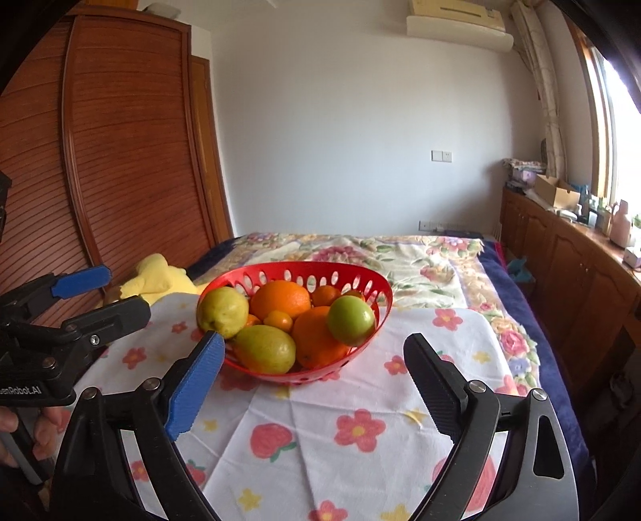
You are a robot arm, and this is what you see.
Distance between the point at (273, 202) and the thin white cloth at (361, 400) please
Roughly is fine. -> 84 in
Tell me how far it is between the point at (194, 155) and the point at (125, 208). Roughly is fine. -> 20 in
How far away from the viewer does the thin white cloth at (361, 400) sit? Roughly is fine. -> 10 in
Which is more close to camera, the point at (392, 269) or the point at (227, 289)? -> the point at (227, 289)
which of the point at (125, 208) and the point at (273, 202) does the camera see from farther away -> the point at (273, 202)
Does the point at (124, 318) appear deeper in the image than the point at (194, 155)? Return a boolean. -> false
